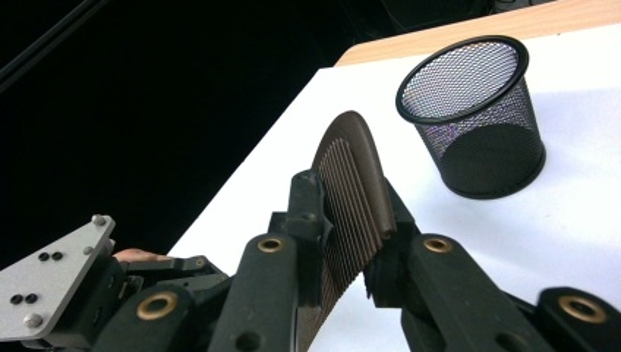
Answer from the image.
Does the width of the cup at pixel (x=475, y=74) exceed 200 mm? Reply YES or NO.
NO
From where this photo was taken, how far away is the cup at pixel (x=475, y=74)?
about 25.2 cm
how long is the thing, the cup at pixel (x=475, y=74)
about 12.6 cm
